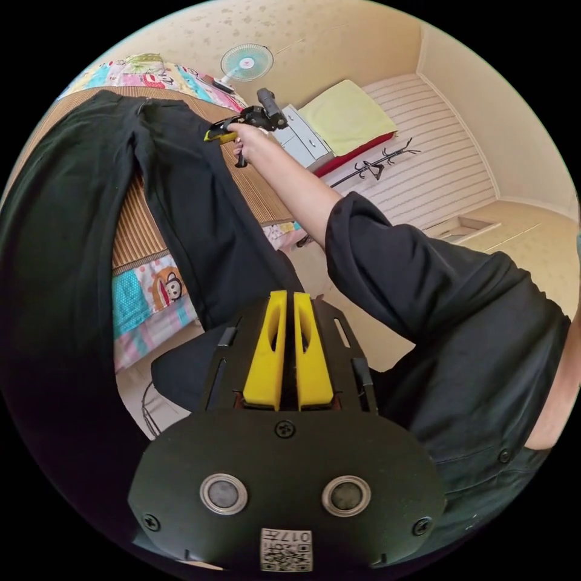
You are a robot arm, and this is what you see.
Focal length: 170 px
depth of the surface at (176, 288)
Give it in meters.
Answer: ~0.3m
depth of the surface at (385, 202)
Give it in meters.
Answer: ~2.2m
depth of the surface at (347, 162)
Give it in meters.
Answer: ~2.0m
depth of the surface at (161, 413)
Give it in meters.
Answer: ~0.6m
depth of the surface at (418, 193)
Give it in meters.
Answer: ~1.9m
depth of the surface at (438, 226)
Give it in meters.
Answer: ~2.0m
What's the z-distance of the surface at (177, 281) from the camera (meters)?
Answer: ~0.3m
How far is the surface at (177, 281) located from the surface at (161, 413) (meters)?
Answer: ~0.8m
